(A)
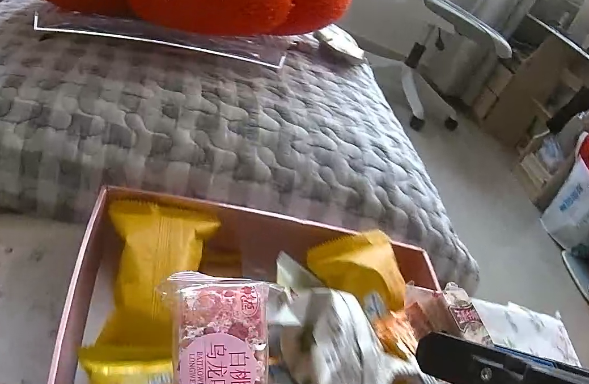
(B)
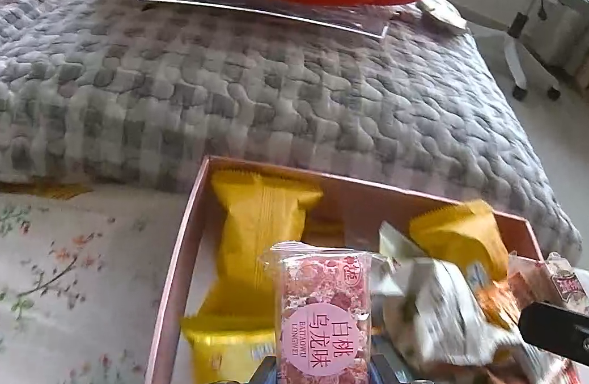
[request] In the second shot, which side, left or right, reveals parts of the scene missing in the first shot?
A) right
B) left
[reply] B
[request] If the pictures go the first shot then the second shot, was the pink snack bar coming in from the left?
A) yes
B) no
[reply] A
